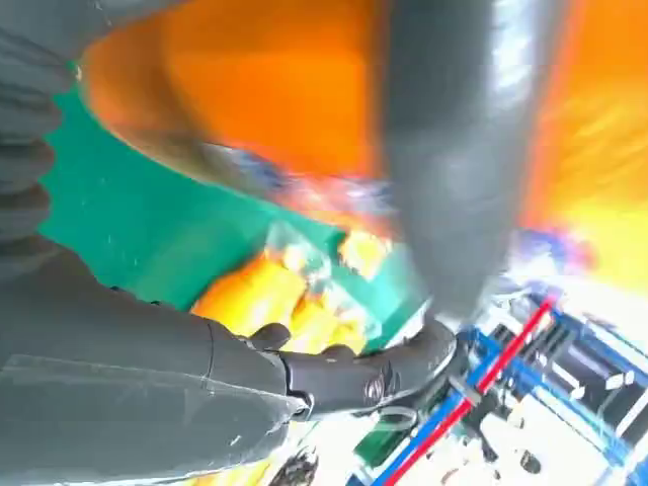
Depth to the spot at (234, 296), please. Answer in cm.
Somewhere near 42.4 cm.
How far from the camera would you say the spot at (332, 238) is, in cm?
About 53.0 cm.
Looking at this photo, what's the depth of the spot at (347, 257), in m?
The camera is 0.527 m from the spot at (347, 257).
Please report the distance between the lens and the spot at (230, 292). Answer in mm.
Maybe 425 mm.
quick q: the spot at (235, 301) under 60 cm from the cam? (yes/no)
Yes
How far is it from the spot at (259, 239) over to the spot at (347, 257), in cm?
12.5 cm or so.
